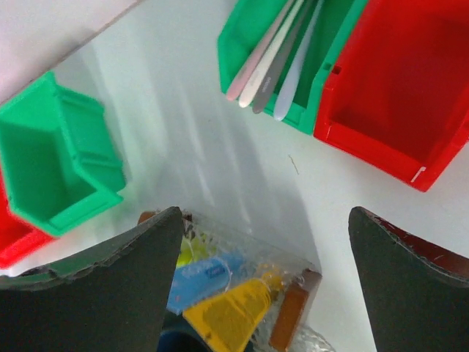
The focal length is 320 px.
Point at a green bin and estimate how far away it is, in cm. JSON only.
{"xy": [61, 165], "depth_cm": 47.4}
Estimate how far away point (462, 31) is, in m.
0.308
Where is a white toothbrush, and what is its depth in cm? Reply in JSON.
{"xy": [250, 88], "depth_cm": 32.3}
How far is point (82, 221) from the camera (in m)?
0.415
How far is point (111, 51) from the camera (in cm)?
46.4
